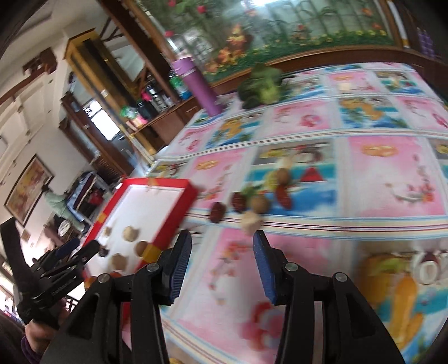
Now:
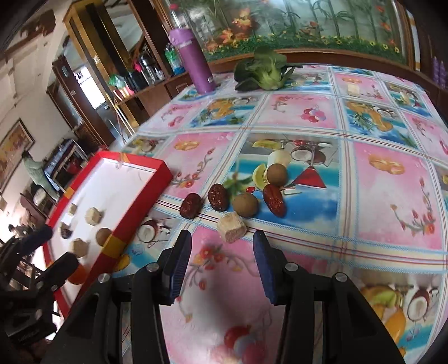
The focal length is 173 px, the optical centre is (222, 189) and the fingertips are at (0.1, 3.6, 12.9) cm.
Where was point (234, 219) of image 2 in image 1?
[252, 218]
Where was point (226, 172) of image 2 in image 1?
[242, 182]
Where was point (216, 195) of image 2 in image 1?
[236, 201]
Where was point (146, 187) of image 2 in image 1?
[175, 203]
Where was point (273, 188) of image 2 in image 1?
[280, 189]
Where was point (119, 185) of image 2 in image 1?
[150, 205]
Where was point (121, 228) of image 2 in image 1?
[159, 238]
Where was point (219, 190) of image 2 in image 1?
[237, 197]
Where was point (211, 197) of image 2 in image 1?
[232, 203]
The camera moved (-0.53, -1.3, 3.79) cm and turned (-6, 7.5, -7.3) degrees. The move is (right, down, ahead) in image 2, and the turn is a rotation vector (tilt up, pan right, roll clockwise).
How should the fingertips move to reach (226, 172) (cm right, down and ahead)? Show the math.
Same point in image 1: (242, 182)
Lens distortion: small
Without the rotation = (242, 182) rotated by (6, -7.5, 7.3) degrees = (221, 165)
Shift in y = 165 - 172 = -7 px, too small to triangulate
Estimated depth: about 20.1 cm
Right of the camera = (x - centre x) * depth / focal length = (226 - 222) * 20.1 / 173 = 0.5 cm
Down from the camera = (y - centre y) * depth / focal length = (172 - 189) * 20.1 / 173 = -2.0 cm
Offset = (right, down, depth) - fingertips = (0.5, -2.0, 20.1) - (0.1, 3.6, 12.9) = (0.4, -5.6, 7.2) cm
Would the fingertips close on that exact spot? no
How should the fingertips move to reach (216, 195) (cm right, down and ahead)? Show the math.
Same point in image 1: (236, 201)
Lens distortion: small
Without the rotation = (236, 201) rotated by (6, -7.5, 7.3) degrees = (213, 183)
Shift in y = 183 - 195 = -12 px
Pixels from centre = 183 - 189 = -6 px
Depth = (focal length * move down - pixels from centre * move ahead) / shift = (173 * (-1.3) - (-6) * 3.79) / (-12) = (-224.9 - (-22.74)) / (-12) = -202.16 / (-12) = 16.8 cm
Right of the camera = (x - centre x) * depth / focal length = (216 - 222) * 16.8 / 173 = -0.6 cm
Down from the camera = (y - centre y) * depth / focal length = (195 - 189) * 16.8 / 173 = 0.6 cm
Offset = (right, down, depth) - fingertips = (-0.6, 0.6, 16.8) - (0.1, 3.6, 12.9) = (-0.7, -3.0, 3.9) cm
Would the fingertips close on that exact spot? no
